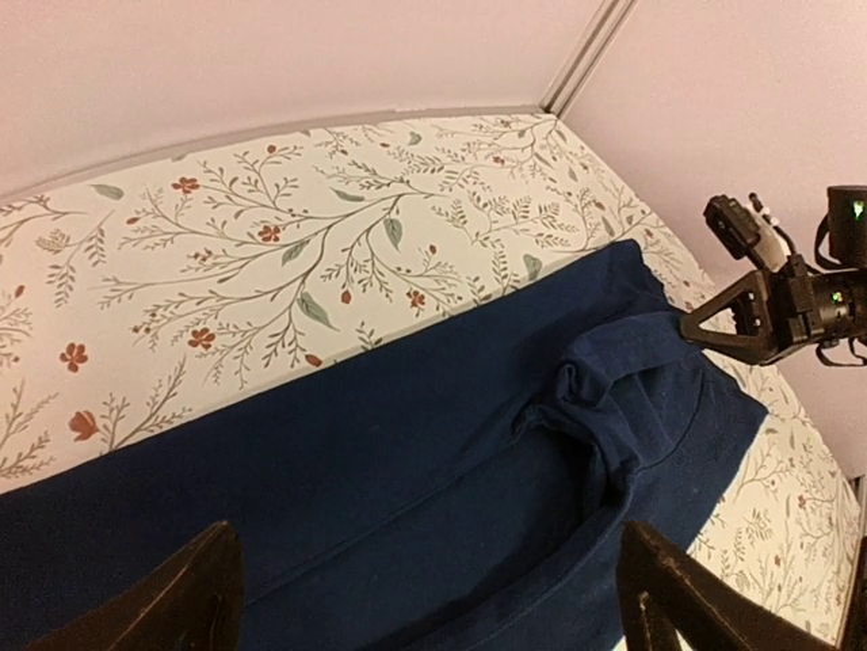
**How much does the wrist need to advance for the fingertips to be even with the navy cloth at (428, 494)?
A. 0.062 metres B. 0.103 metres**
B

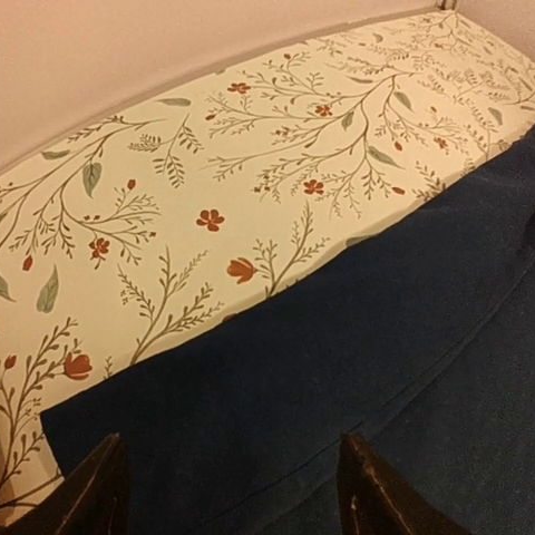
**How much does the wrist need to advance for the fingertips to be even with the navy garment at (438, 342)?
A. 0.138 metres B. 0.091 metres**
B

